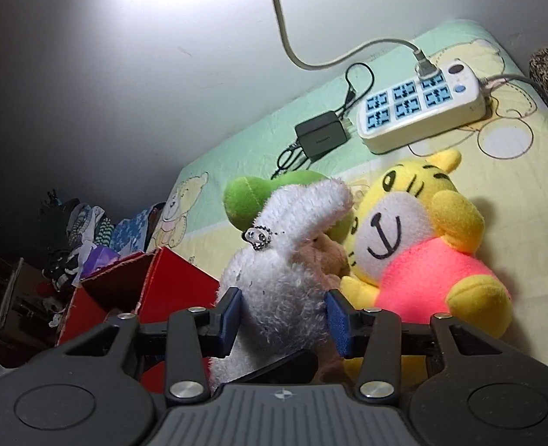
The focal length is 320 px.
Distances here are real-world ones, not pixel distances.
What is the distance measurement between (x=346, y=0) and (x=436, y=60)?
0.615 feet

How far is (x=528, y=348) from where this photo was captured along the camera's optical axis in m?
0.167

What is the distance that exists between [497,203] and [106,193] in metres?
1.084

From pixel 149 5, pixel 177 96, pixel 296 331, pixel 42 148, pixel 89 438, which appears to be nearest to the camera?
pixel 89 438

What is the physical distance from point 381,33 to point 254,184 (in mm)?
405

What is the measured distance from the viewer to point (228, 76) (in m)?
0.610

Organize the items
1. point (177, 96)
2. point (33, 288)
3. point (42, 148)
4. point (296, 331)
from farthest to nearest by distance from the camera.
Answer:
point (33, 288) > point (42, 148) > point (177, 96) > point (296, 331)

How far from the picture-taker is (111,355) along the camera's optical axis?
0.215 feet

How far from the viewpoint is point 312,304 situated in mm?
138

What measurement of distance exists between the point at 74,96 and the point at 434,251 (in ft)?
2.835

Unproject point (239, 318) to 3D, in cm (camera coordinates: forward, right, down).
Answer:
(13.5, -1.5, 4.1)

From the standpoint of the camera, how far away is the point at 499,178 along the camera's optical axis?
25.4 cm

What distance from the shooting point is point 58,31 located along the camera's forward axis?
1.725 feet

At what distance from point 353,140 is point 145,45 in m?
0.473

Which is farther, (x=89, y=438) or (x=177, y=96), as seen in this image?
(x=177, y=96)

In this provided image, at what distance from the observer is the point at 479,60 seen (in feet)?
1.105

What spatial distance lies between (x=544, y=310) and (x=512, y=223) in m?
0.084

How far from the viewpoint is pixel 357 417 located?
1.93 inches

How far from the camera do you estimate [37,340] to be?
3.587ft

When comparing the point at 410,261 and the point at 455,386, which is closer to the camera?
the point at 455,386

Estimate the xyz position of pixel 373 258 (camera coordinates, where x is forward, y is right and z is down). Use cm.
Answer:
(23.7, 7.5, 2.7)

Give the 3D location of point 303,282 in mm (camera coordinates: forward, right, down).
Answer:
(136, 12, 25)

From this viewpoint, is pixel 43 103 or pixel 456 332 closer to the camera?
pixel 456 332
